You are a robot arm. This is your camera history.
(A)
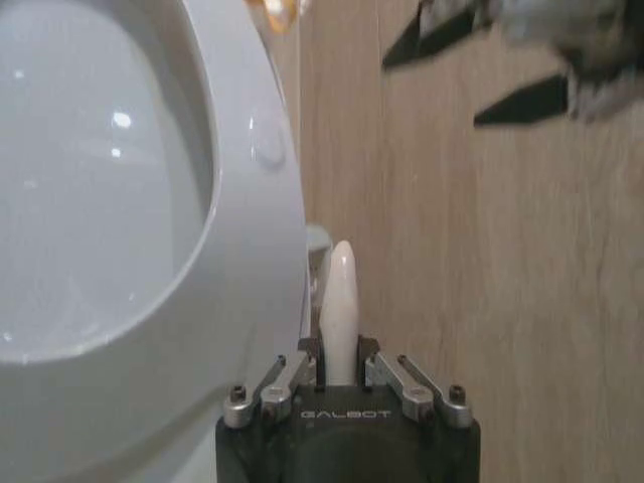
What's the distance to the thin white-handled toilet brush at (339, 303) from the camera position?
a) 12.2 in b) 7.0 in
b

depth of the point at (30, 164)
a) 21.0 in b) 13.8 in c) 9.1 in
c

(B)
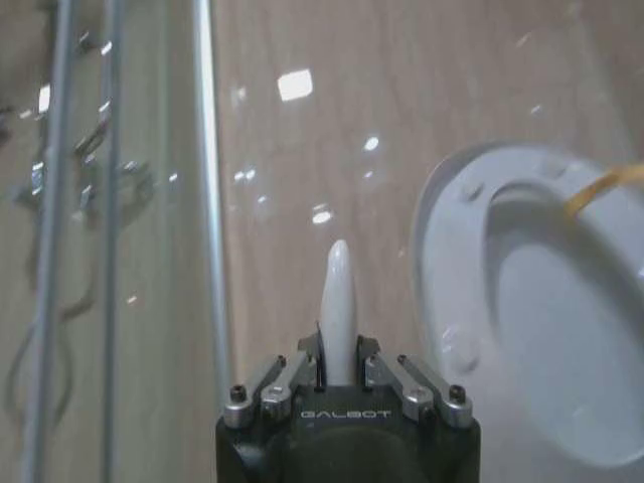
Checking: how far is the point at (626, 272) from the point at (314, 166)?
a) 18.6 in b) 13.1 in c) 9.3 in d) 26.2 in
d

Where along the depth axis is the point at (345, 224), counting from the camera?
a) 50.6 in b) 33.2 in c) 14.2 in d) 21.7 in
b

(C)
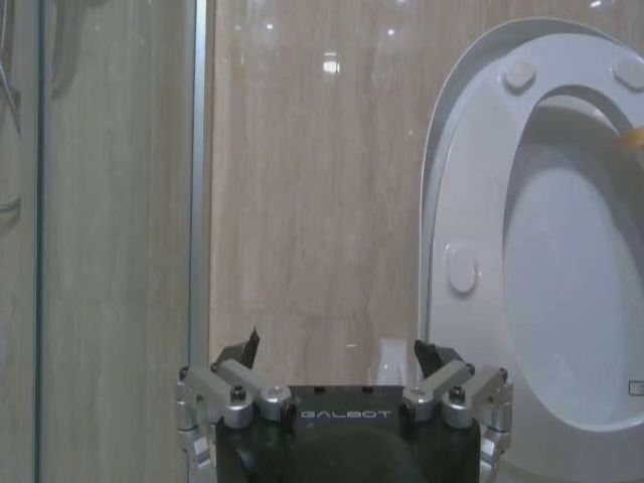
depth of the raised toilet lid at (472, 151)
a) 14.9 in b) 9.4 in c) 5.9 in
a

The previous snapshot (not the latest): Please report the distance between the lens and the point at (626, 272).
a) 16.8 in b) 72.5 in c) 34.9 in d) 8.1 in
a

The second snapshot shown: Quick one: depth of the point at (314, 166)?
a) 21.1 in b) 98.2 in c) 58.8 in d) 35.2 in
d

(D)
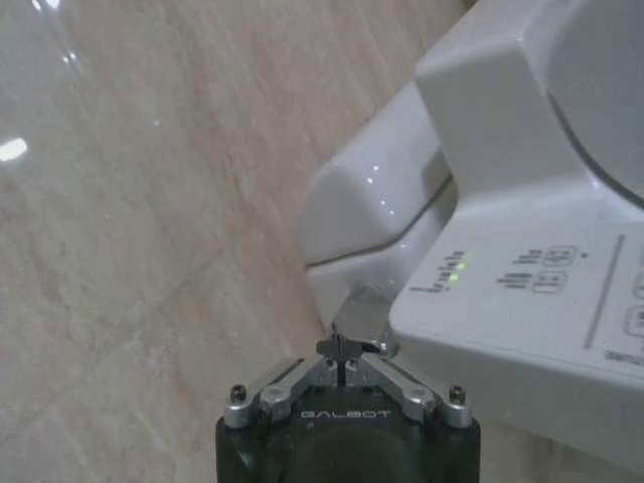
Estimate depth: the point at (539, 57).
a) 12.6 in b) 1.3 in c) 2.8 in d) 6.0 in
d

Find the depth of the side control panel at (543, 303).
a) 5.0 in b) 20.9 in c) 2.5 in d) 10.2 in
a

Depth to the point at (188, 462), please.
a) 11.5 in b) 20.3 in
a

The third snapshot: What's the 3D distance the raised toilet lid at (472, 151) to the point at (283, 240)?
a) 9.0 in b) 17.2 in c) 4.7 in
b

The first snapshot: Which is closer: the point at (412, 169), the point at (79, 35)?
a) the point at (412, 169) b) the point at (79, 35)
b

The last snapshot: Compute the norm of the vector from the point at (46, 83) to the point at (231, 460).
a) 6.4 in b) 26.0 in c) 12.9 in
c

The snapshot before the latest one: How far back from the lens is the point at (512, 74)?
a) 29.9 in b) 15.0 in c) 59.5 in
b

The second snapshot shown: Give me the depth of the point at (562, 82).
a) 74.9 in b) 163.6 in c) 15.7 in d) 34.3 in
d

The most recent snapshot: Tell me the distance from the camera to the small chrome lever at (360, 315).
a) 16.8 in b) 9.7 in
b

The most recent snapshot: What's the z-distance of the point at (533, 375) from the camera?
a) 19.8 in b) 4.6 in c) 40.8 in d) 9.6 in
b

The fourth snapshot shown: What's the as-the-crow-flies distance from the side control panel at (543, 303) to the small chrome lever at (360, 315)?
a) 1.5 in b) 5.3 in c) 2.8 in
b

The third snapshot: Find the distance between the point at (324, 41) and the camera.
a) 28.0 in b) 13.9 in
a

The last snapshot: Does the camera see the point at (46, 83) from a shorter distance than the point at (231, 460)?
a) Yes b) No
b

